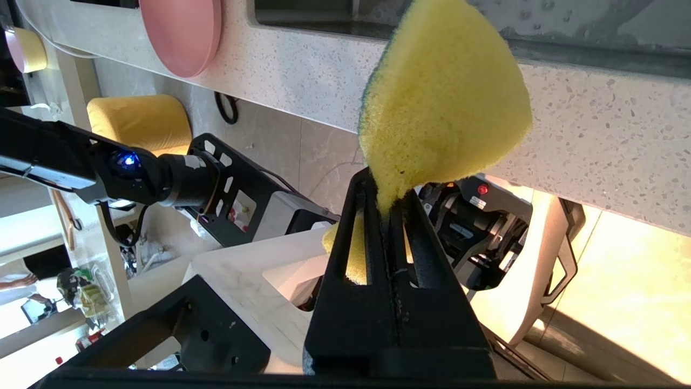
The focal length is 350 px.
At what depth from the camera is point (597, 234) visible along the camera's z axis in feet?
3.40

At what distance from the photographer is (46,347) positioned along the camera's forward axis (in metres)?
2.95

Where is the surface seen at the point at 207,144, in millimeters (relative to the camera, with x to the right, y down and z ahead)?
(-251, -90, 623)

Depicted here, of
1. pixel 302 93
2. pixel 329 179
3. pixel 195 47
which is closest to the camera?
pixel 302 93

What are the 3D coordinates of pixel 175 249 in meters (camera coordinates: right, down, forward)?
(-1.463, 0.465, 2.949)

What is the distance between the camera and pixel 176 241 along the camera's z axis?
2899 millimetres

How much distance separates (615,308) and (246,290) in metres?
1.21

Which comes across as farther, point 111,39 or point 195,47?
point 111,39

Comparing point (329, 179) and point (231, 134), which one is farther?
point (231, 134)

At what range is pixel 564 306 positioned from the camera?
3.737 feet

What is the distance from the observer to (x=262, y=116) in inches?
71.25

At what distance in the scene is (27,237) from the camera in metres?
2.65

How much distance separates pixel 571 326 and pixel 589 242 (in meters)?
0.30

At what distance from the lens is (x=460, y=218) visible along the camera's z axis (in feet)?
3.42

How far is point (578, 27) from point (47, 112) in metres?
1.44

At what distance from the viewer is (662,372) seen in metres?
1.01

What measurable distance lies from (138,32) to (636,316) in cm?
145.8

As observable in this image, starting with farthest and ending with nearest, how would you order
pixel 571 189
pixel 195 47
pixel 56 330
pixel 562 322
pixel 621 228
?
pixel 56 330
pixel 562 322
pixel 621 228
pixel 195 47
pixel 571 189

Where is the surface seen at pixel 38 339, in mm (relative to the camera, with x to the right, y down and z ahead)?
(-2619, 1225, 2922)

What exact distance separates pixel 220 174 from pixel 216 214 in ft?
0.24

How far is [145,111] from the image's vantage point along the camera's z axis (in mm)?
2025

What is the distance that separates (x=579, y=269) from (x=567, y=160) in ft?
3.35
